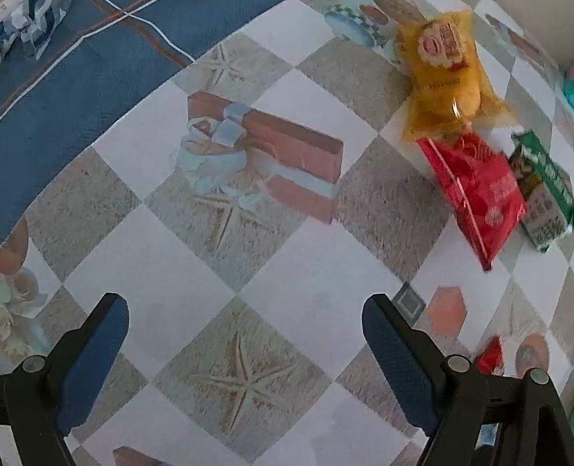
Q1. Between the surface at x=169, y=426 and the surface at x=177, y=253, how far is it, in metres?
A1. ~0.088 metres

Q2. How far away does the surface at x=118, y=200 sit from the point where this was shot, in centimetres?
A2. About 15.0 centimetres.

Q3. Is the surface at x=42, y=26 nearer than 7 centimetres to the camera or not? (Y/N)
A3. N

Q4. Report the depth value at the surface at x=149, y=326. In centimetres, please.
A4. About 14.0 centimetres from the camera.

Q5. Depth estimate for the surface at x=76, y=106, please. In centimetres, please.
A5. Roughly 15.5 centimetres from the viewpoint.

